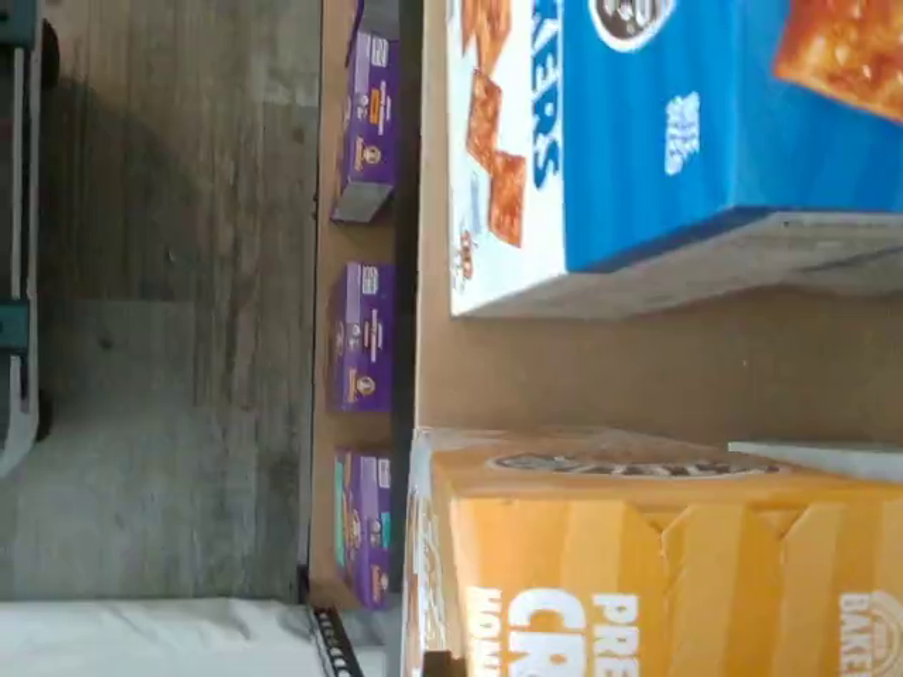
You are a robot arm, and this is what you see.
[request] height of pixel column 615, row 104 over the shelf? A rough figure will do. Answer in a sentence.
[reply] Its height is 6 inches.
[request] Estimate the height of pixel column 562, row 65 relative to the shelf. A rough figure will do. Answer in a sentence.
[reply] It's 5 inches up.
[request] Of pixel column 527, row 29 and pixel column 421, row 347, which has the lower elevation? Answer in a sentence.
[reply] Pixel column 421, row 347 is lower.
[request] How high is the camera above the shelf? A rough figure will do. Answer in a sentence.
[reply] It's 13 inches up.
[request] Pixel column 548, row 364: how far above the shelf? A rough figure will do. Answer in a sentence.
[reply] Its height is 0 inches.
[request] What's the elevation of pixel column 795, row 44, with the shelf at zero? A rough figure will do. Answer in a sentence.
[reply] It's 8 inches up.
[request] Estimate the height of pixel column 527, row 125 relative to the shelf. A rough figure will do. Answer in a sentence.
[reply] It's 4 inches up.
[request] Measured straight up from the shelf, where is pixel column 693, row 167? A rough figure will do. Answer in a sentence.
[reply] Its height is 8 inches.
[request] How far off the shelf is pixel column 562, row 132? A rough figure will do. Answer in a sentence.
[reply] Its height is 5 inches.
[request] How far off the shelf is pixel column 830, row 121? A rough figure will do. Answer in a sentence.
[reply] It's 8 inches up.
